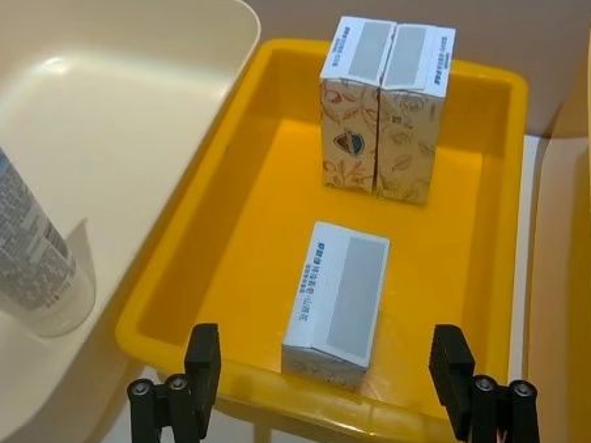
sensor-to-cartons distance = 212 millimetres
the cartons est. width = 34 millimetres
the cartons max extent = 65 millimetres
